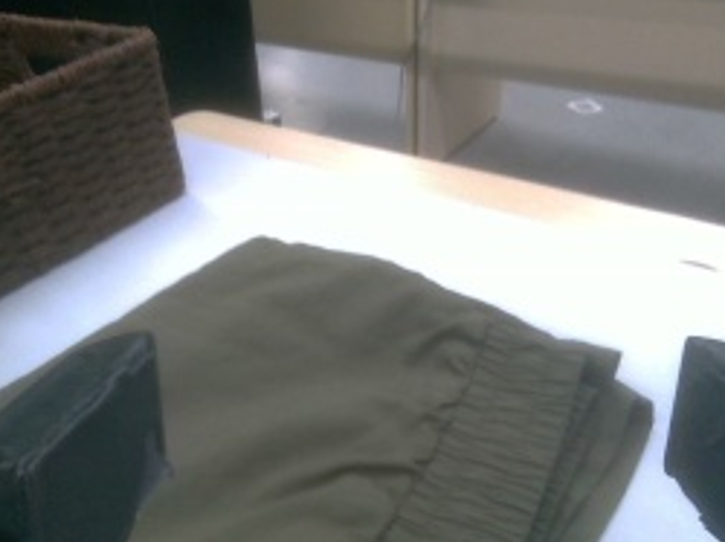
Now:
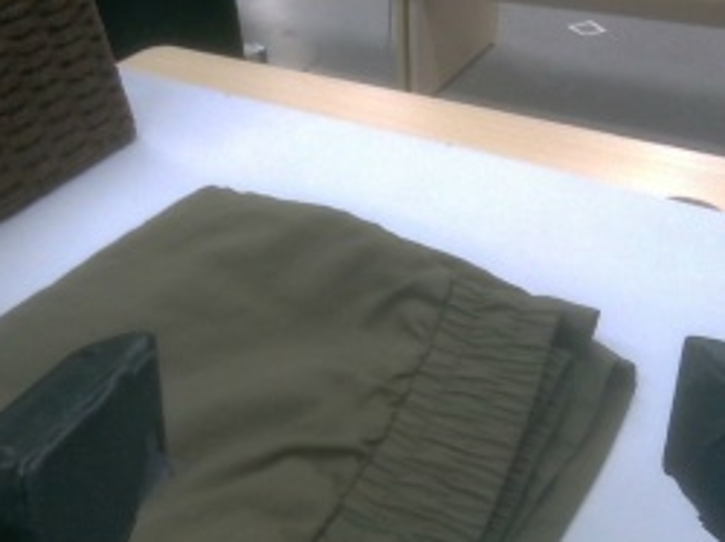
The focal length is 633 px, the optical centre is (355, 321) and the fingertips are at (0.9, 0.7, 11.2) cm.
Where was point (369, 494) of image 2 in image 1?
[422, 506]
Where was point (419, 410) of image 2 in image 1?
[462, 435]
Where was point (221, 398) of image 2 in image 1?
[282, 421]
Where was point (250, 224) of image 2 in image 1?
[303, 270]
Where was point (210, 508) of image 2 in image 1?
[276, 517]
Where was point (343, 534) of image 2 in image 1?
[401, 539]
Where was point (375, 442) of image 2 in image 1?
[425, 462]
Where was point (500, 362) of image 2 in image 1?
[534, 395]
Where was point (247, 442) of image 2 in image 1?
[308, 460]
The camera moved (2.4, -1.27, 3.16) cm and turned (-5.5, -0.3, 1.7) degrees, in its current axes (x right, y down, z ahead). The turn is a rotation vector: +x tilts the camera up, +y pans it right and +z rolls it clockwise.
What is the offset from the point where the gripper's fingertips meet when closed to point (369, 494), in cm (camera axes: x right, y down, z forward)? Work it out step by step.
In image 1: (422, 506)
Lens distortion: small
With the camera's turn undone = (422, 506) rotated by (5.5, 0.3, -1.7) degrees = (428, 440)
Disparity in x = 428 - 369 = 59 px
Pixels from centre = 428 - 355 = 73 px
Depth = (focal length * move right - pixels from centre * move ahead) / disparity = (633 * 2.4 - 73 * 3.16) / 59 = (1519.2 - 230.68) / 59 = 1288.52 / 59 = 21.8 cm
Right of the camera = (x - centre x) * depth / focal length = (369 - 355) * 21.8 / 633 = 0.5 cm
Down from the camera = (y - centre y) * depth / focal length = (494 - 321) * 21.8 / 633 = 6.0 cm
Offset = (right, down, depth) - fingertips = (0.5, 6.0, 21.8) - (0.9, 0.7, 11.2) = (-0.4, 5.3, 10.6) cm
Between the fingers? no
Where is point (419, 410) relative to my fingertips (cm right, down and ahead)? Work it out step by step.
In image 1: (462, 435)
Lens distortion: small
With the camera's turn undone = (462, 435) rotated by (5.5, 0.3, -1.7) degrees = (466, 370)
Disparity in x = 466 - 419 = 47 px
Pixels from centre = 466 - 355 = 111 px
Depth = (focal length * move right - pixels from centre * move ahead) / disparity = (633 * 2.4 - 111 * 3.16) / 47 = (1519.2 - 350.76) / 47 = 1168.44 / 47 = 24.9 cm
Right of the camera = (x - centre x) * depth / focal length = (419 - 355) * 24.9 / 633 = 2.5 cm
Down from the camera = (y - centre y) * depth / focal length = (410 - 321) * 24.9 / 633 = 3.5 cm
Offset = (right, down, depth) - fingertips = (2.5, 3.5, 24.9) - (0.9, 0.7, 11.2) = (1.6, 2.8, 13.7) cm
Between the fingers? no
